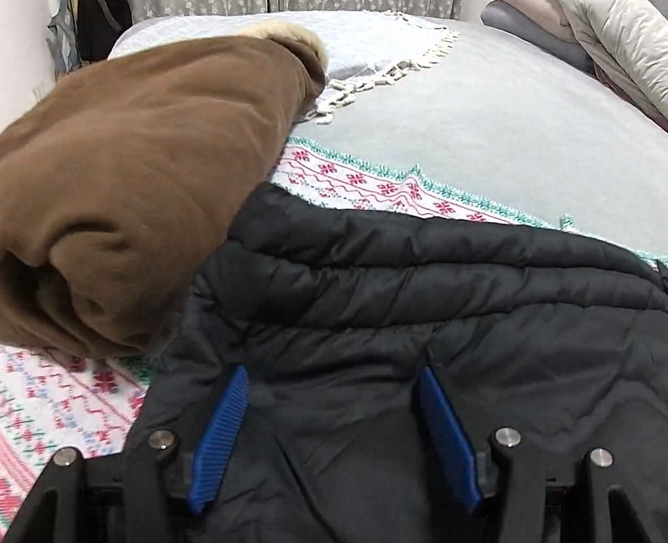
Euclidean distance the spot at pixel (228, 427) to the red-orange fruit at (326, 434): no red-orange fruit visible
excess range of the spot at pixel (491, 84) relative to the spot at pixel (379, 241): 0.38 m
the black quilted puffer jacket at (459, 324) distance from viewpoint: 0.13 m
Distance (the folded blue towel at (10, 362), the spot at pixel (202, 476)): not in this picture
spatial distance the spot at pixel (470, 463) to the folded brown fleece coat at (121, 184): 0.15 m
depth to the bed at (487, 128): 0.37 m
